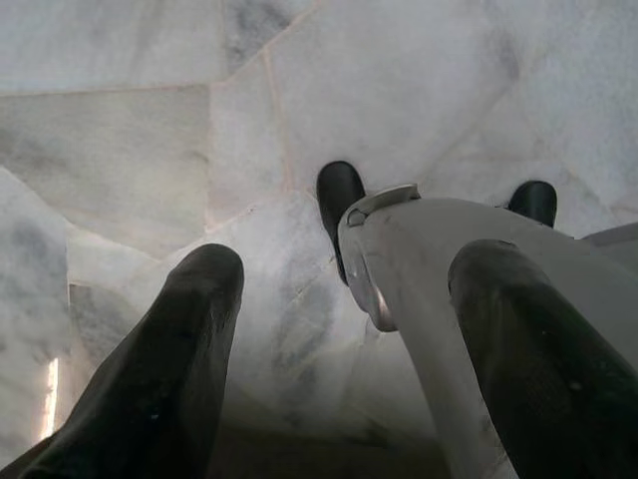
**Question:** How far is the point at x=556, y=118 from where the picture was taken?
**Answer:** It's roughly 57.6cm from the lens.

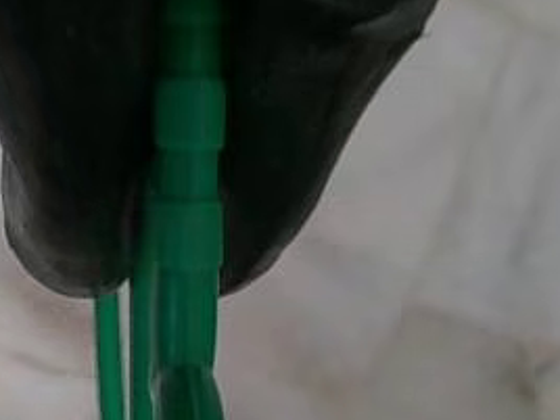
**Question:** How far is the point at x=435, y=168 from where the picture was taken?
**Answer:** It's roughly 87.0cm from the lens.

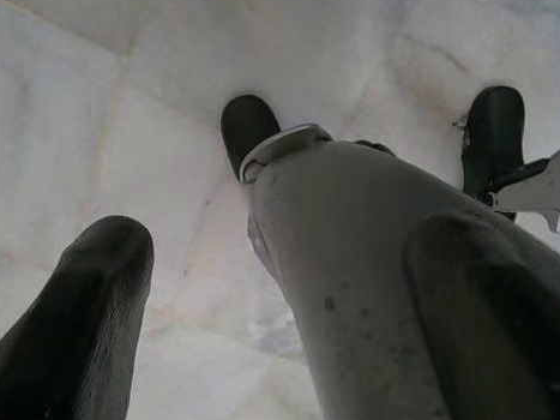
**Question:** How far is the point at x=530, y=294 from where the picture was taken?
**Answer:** It's roughly 7.1cm from the lens.

